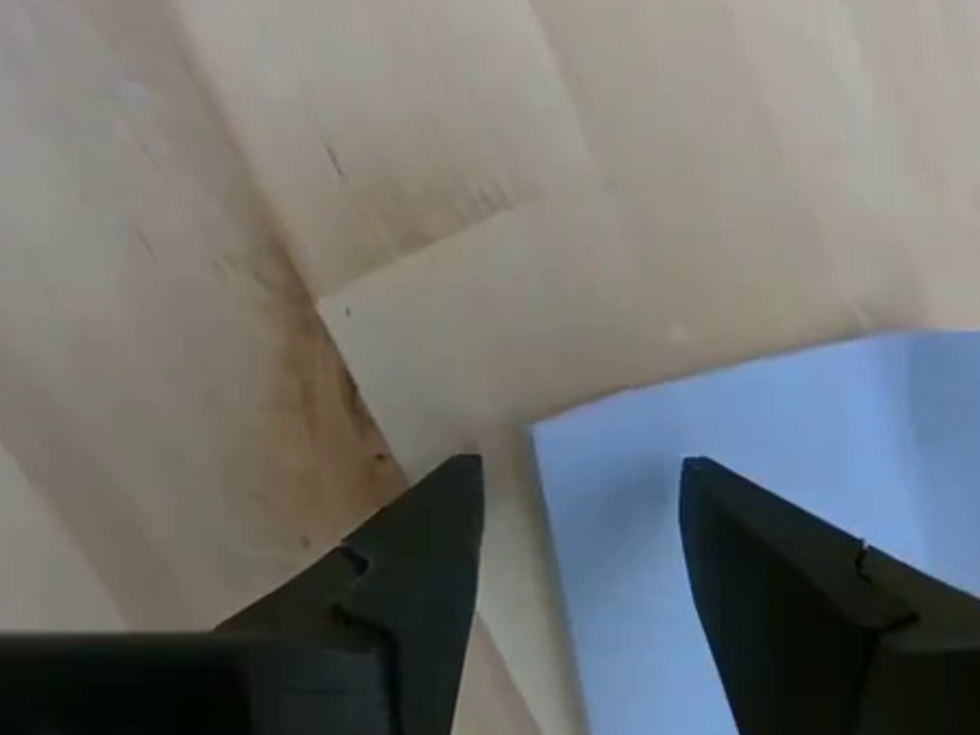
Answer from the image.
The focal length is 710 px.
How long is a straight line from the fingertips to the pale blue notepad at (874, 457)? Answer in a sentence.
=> The gap between the jaw tips and the pale blue notepad at (874, 457) is about 45 millimetres.
